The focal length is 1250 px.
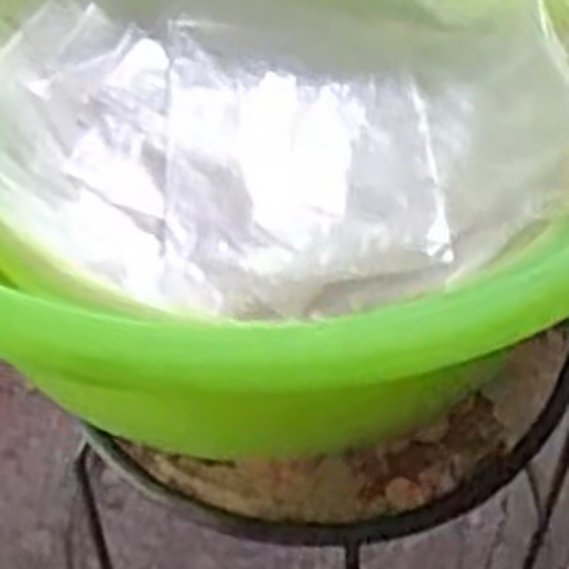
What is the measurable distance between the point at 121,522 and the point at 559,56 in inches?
19.70

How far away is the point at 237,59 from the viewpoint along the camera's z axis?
0.71 metres

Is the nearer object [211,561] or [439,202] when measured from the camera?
[439,202]

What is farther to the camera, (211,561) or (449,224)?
(211,561)

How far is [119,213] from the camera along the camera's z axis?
0.64m

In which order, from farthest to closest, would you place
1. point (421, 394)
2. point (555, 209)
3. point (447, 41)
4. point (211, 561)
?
point (211, 561)
point (447, 41)
point (421, 394)
point (555, 209)

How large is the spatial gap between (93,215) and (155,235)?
33 millimetres

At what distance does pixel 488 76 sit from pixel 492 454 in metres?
0.20

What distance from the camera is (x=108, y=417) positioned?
0.63 meters

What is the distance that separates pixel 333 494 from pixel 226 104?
220mm

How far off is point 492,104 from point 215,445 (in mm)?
229

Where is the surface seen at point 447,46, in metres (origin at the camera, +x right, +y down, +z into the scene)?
(0.095, -0.138, 0.715)

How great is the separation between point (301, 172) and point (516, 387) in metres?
0.16

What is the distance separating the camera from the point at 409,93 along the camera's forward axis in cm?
69.2

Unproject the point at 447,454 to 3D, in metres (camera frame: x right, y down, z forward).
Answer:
(0.083, 0.085, 0.644)

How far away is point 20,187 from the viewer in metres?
0.60

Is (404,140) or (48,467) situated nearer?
(404,140)

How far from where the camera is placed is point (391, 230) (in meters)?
0.62

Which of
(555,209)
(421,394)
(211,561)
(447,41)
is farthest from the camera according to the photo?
(211,561)

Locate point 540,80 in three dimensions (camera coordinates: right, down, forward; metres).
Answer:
(0.132, -0.105, 0.634)

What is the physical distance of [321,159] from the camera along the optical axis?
0.67 m

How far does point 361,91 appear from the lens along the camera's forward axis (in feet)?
2.29

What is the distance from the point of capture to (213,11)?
0.73 m
